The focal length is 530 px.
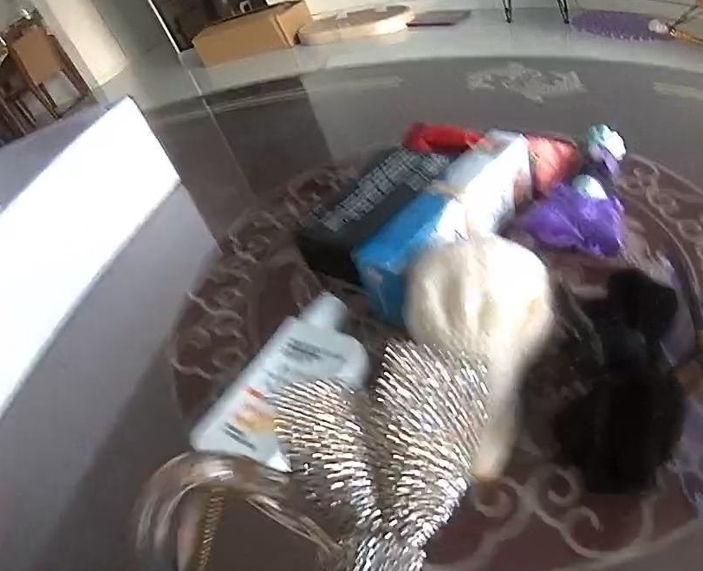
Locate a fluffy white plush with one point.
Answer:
[483, 308]

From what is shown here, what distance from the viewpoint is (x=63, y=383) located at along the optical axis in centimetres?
29.9

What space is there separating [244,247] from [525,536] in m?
0.247

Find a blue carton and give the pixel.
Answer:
[405, 239]

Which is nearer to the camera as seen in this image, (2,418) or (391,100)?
(2,418)

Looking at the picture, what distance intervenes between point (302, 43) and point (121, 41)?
8.183 ft

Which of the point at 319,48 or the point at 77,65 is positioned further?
the point at 77,65

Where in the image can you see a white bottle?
(292, 386)

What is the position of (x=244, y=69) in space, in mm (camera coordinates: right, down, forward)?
(-536, -1232, 2807)

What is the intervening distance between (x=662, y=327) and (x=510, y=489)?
0.259ft

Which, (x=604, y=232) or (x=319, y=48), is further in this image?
(x=319, y=48)

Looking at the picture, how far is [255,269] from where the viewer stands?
32.1 cm

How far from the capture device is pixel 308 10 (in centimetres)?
296.3

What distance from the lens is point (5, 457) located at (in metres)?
0.264

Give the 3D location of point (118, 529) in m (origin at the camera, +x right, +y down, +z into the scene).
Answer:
(-0.103, 0.105, 0.203)

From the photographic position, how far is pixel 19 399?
306 mm

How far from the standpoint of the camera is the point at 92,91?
4159 millimetres

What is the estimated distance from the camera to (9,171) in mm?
526

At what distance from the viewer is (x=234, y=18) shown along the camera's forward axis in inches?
120.73

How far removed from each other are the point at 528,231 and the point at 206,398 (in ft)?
0.602
